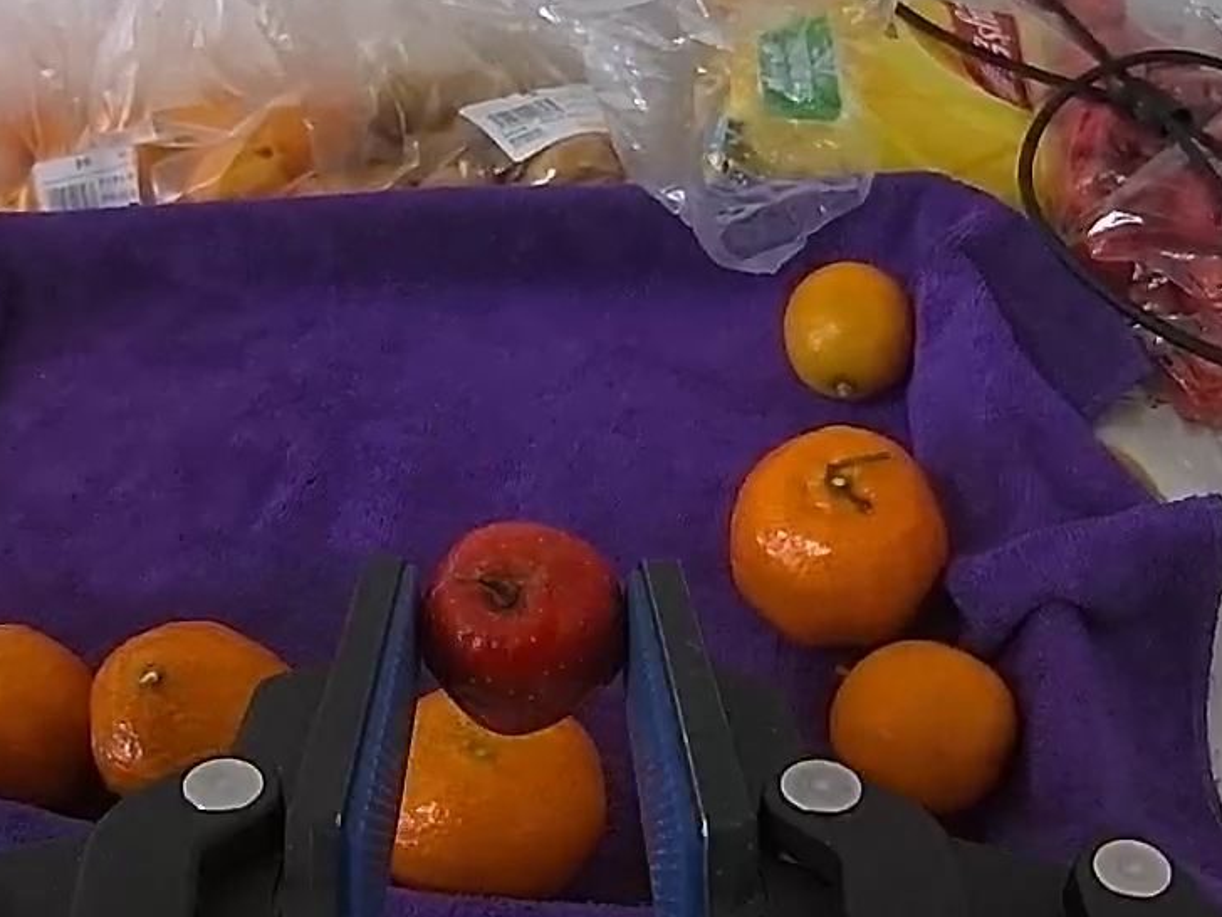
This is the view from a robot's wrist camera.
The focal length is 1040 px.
Prompt: What's the grasp width for the small red apple? (Unit: inches) Digits only.
Response: 0.9

Prompt: I need to know which of the orange and the small red apple is farther from the camera.
Response: orange

Prompt: How far does the orange at [496, 806] sit from the small red apple at [524, 625]? (Unit: inches) Digits only.
Response: 2.8

